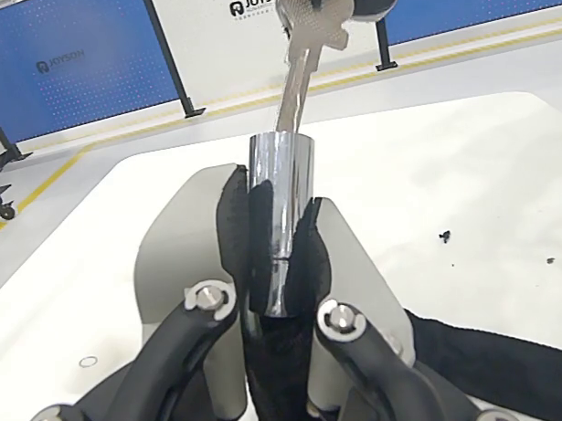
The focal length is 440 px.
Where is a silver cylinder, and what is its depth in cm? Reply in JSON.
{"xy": [277, 174], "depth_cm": 12.3}
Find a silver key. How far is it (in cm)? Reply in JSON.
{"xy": [313, 0], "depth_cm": 12.9}
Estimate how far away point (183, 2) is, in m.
2.85
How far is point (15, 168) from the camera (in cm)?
326.9
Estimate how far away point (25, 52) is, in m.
3.09
